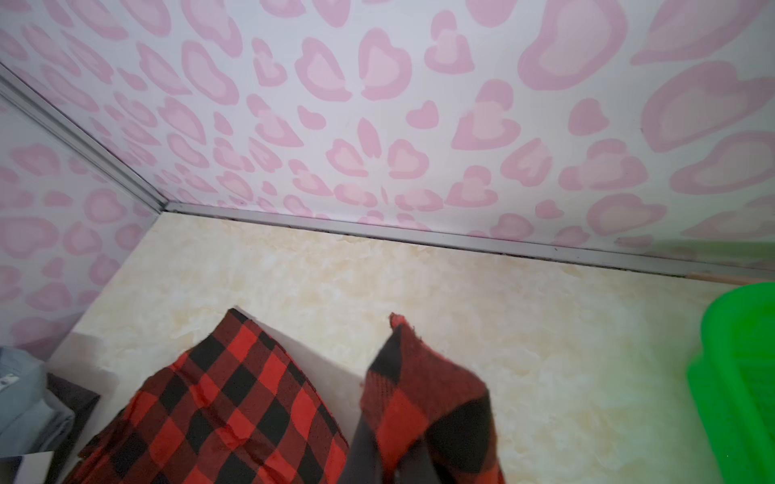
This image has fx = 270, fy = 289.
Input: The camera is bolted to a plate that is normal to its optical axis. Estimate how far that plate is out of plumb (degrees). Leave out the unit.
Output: 55
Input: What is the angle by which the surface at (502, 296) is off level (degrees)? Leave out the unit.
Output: 0
